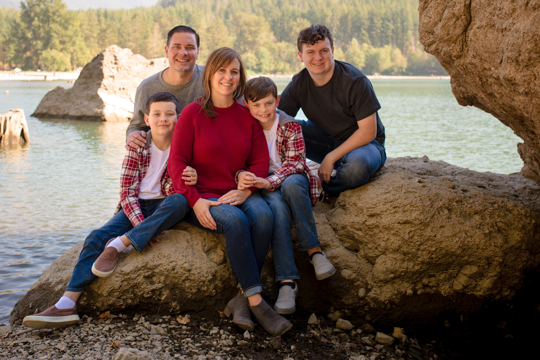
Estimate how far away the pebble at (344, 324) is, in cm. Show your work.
Edge pixels: (336, 322), (353, 328)
Real size ≈ 13.0 cm
Size in pixels = √((353 - 336)² + (328 - 322)²) = 18 px
Focal length ≈ 460 px
Depth = focal length × real size / size in pixels = 460 × 13.0 / 18 = 332.2 cm
